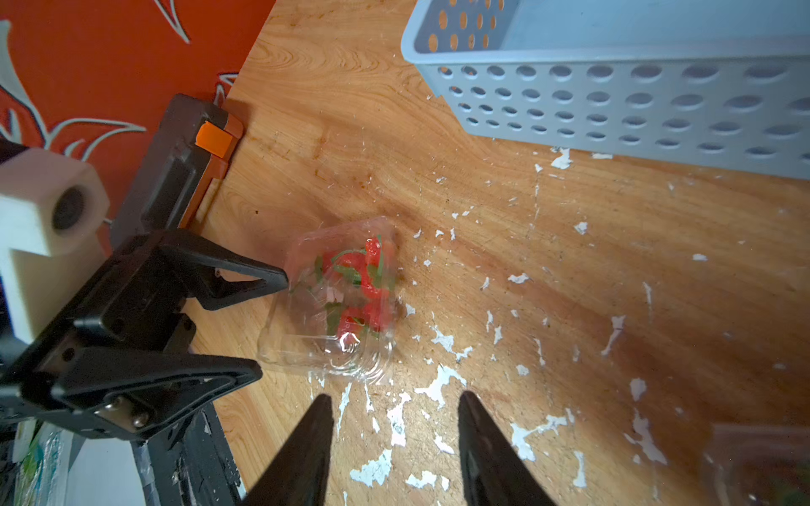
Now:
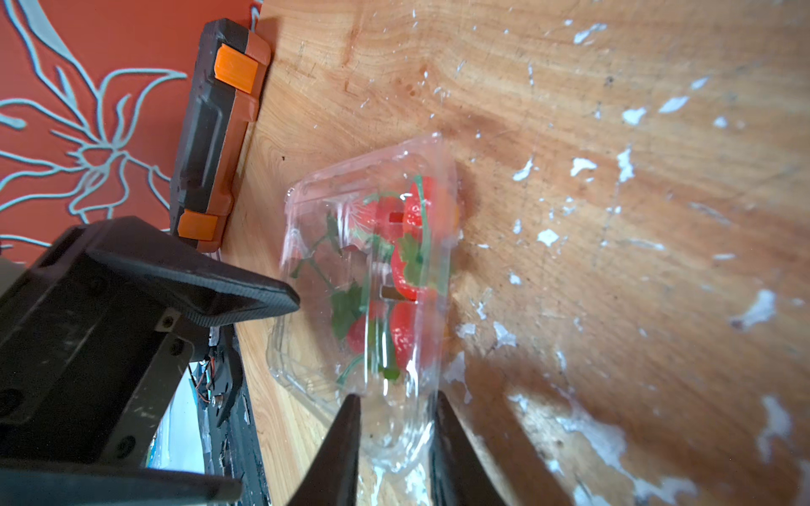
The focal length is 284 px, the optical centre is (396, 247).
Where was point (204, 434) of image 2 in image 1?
[144, 467]
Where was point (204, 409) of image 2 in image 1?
[141, 446]
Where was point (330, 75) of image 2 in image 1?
[303, 161]
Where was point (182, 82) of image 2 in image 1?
[139, 135]
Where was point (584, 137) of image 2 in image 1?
[440, 221]
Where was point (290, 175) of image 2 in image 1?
[263, 225]
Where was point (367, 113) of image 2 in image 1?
[332, 192]
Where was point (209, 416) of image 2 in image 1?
[151, 448]
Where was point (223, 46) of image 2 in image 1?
[206, 122]
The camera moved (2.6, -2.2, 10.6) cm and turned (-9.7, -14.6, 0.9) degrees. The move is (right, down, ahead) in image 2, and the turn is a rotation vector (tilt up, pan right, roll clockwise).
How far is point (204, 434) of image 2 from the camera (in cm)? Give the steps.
In image 1: (144, 467)
Lens distortion: small, but non-square pixels can throw off triangulation
Estimated depth ≈ 33.0 cm
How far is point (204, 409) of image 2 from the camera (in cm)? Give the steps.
In image 1: (141, 446)
Lens distortion: small, but non-square pixels can throw off triangulation
Estimated depth ≈ 34.6 cm
